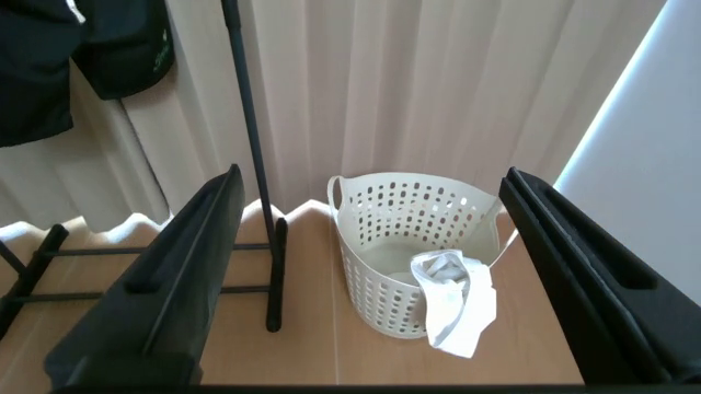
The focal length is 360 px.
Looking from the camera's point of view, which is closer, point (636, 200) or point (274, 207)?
point (636, 200)

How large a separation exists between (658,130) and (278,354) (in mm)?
1146

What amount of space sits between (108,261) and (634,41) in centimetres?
167.6

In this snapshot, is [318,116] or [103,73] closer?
[103,73]

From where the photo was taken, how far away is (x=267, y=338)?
971mm

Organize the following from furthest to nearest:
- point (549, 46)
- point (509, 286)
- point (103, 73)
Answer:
point (509, 286)
point (549, 46)
point (103, 73)

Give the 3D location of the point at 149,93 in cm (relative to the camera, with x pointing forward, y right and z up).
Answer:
(92.7, -53.3, 27.5)

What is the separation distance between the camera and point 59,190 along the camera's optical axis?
3.617 ft

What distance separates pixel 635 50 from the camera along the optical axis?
0.95 m

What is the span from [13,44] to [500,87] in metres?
1.05

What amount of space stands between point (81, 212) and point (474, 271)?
1.20m

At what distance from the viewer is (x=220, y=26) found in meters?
0.88

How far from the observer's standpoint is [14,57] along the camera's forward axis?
524 millimetres

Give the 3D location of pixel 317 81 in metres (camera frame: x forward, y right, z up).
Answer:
(0.988, -0.094, 0.324)

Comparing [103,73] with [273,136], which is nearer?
[103,73]

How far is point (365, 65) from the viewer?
943 millimetres

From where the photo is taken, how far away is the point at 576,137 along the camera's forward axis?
3.780 feet

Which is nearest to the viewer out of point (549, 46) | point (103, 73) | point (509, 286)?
point (103, 73)

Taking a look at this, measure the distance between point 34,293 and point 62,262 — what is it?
0.12 m

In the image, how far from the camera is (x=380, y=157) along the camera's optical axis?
1.18m

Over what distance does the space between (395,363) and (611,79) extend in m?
1.01

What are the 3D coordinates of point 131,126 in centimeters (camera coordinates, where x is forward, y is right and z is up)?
(96.2, -60.1, 19.5)

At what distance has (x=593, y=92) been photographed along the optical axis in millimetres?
1038
